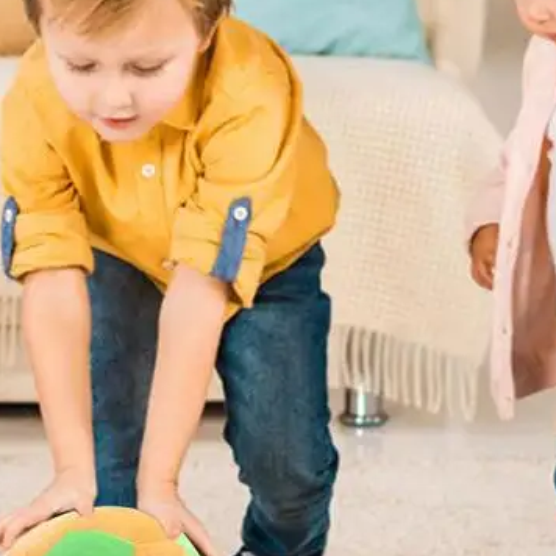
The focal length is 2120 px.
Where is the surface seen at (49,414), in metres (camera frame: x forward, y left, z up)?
(1.57, 0.17, -0.10)

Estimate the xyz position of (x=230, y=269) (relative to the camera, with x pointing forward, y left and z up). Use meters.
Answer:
(1.58, 0.04, 0.01)

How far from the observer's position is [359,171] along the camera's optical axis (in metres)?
2.62

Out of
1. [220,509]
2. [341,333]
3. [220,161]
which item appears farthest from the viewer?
[341,333]

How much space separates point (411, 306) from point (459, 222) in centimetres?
12

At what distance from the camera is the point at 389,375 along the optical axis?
2.70m

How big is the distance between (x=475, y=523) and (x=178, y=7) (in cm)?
92

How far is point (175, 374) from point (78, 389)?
0.08 m

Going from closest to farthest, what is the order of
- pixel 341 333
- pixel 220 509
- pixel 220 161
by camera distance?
pixel 220 161 < pixel 220 509 < pixel 341 333

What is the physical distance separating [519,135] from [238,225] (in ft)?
0.87

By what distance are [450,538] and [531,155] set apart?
1.98ft

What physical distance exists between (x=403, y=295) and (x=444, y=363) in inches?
4.4

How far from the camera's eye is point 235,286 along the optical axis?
1.59 meters

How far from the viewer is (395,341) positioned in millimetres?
2696

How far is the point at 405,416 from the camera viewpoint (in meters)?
2.87

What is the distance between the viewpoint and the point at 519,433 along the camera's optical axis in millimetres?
2762

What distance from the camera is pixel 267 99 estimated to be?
162 centimetres

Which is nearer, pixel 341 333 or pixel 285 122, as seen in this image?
pixel 285 122

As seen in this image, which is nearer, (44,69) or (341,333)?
(44,69)

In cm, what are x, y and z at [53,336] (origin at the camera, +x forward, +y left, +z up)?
(160, 17, -4)

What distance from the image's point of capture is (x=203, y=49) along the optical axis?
1596mm

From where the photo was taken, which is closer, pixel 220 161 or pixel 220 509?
pixel 220 161

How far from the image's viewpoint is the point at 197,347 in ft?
5.16
